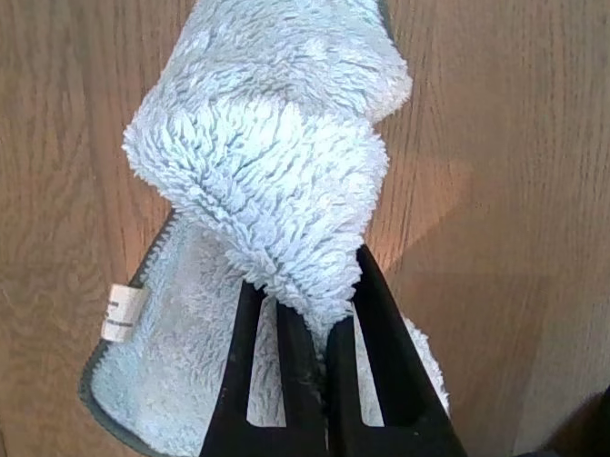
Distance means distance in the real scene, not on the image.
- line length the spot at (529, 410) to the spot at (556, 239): 16.9 centimeters.
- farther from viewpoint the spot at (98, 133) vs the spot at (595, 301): The spot at (595, 301).
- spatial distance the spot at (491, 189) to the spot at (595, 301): 14.1 centimeters.
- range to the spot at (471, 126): 46.0 centimeters.
